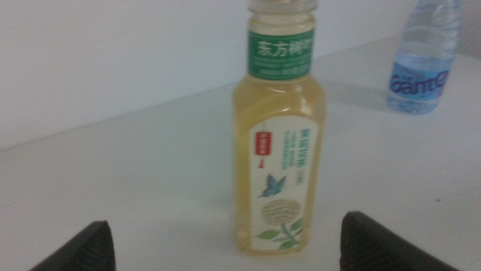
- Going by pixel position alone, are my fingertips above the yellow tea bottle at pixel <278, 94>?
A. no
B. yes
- A. no
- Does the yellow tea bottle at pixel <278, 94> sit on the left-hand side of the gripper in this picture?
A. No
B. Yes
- A. No
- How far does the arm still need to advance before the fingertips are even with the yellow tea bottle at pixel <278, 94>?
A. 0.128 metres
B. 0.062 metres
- A. 0.128 metres
